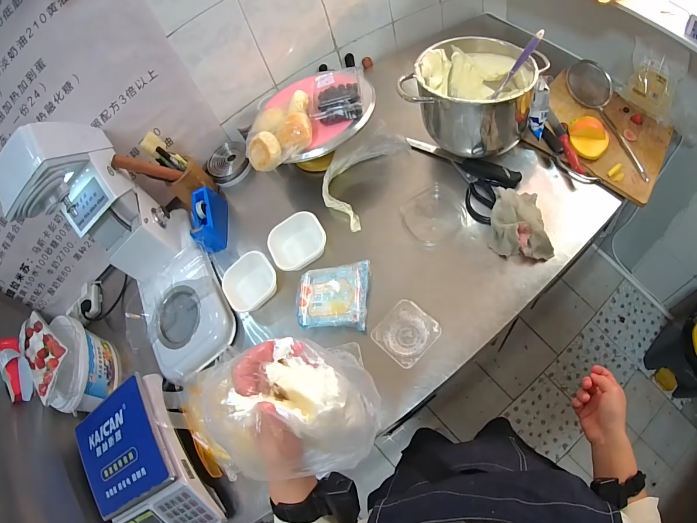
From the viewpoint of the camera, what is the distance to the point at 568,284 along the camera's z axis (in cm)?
123.3

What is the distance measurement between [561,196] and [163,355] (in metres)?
0.923

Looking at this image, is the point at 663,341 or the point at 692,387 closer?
the point at 692,387

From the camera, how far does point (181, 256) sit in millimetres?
746

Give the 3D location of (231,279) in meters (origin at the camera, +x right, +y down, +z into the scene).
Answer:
(-0.252, 0.039, 0.742)

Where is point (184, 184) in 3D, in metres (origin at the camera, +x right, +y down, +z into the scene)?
(-0.403, -0.176, 0.791)

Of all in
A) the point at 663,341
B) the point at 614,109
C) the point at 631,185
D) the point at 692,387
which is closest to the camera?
the point at 631,185

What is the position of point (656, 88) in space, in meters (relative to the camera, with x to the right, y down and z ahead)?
(0.738, -0.441, 0.569)

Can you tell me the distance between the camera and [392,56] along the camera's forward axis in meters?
1.011

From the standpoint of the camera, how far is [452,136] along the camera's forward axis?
667 millimetres

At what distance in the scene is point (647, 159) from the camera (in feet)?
1.911

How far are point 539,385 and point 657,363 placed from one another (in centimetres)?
51.6

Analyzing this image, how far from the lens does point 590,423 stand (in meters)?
0.370

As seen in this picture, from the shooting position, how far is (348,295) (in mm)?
639

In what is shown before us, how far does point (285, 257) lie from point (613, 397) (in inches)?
24.74

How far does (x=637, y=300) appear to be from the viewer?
1.130m

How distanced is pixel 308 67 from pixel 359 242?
530 mm

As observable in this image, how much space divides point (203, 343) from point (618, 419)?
72.0 centimetres

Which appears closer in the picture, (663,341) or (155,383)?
(155,383)

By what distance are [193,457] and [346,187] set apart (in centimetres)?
66.3

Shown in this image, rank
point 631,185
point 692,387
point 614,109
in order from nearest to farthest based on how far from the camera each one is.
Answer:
point 631,185, point 614,109, point 692,387

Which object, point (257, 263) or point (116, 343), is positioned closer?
point (257, 263)

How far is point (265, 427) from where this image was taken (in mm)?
267
